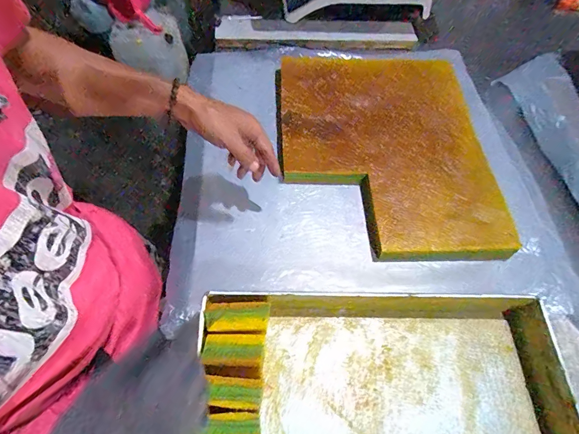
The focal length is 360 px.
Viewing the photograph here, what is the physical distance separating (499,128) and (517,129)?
1.47 inches

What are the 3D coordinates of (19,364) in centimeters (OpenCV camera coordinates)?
(-20.0, 11.0, 26.8)

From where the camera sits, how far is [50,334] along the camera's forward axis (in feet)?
0.953

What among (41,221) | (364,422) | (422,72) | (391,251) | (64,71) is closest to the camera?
(41,221)

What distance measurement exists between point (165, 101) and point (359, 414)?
460mm

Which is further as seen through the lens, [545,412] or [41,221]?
[545,412]

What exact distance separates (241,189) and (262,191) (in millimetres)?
37

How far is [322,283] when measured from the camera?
1.759 ft

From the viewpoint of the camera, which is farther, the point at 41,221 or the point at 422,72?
the point at 422,72

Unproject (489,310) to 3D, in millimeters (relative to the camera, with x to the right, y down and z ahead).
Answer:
(292, 137, 528)

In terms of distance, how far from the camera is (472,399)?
0.476 metres

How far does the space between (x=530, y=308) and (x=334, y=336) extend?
26.9 centimetres

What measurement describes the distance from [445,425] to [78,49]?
0.621m

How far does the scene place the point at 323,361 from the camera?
0.488 m

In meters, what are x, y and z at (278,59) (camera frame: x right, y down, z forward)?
(-0.024, -0.342, 0.784)

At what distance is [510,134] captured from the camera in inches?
31.62

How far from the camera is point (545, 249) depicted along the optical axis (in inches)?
23.62

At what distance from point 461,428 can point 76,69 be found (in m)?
0.631

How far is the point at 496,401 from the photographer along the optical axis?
0.476m

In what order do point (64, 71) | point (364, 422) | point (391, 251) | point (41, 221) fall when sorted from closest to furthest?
point (41, 221) < point (64, 71) < point (364, 422) < point (391, 251)

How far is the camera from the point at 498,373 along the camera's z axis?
49.6 cm

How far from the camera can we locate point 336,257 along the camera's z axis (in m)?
0.567

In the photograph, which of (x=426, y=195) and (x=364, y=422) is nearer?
(x=364, y=422)
